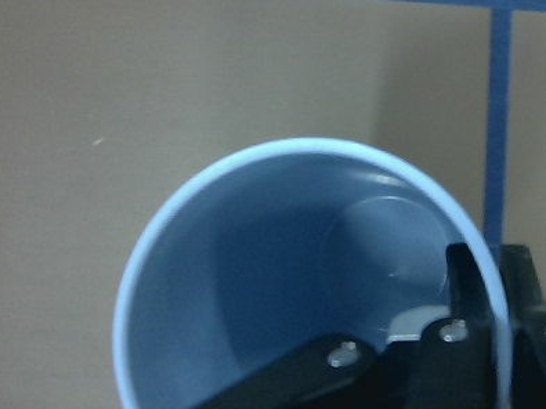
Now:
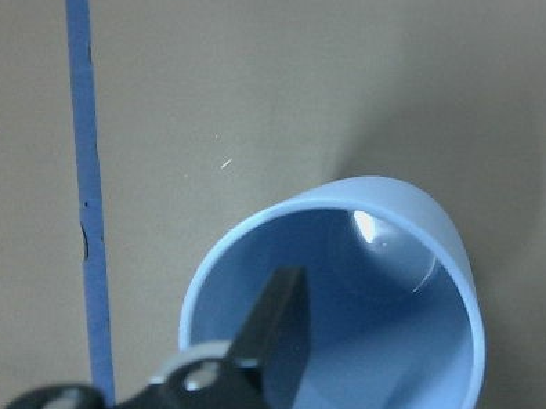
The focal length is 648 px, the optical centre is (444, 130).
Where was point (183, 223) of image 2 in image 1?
[54, 193]
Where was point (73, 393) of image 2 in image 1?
on the gripper
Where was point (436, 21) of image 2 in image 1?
[298, 29]
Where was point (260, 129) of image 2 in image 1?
[132, 112]
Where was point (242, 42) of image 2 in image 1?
[120, 33]
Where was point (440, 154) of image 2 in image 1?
hidden
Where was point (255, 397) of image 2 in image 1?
on the gripper
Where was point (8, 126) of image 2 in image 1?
out of view
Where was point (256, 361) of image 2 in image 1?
on the gripper
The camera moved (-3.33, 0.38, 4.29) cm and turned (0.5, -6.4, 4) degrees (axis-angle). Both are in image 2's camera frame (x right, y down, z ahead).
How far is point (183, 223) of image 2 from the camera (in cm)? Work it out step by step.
In image 1: (54, 193)
Lens distortion: small
Corrected for the turn = (54, 193) rotated by (-0.5, 6.4, -4) degrees = (151, 218)
Disparity in x = 151 - 183 = -32 px
Pixels from centre = 151 - 444 = -293 px
Depth = (focal length * move right - pixels from centre * move ahead) / disparity = (648 * (-3.33) - (-293) * 4.29) / (-32) = (-2157.84 - (-1256.97)) / (-32) = -900.87 / (-32) = 28.2 cm
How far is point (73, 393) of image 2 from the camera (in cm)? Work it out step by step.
In image 1: it moves with the camera, so can't triangulate
Depth ≈ 9.9 cm
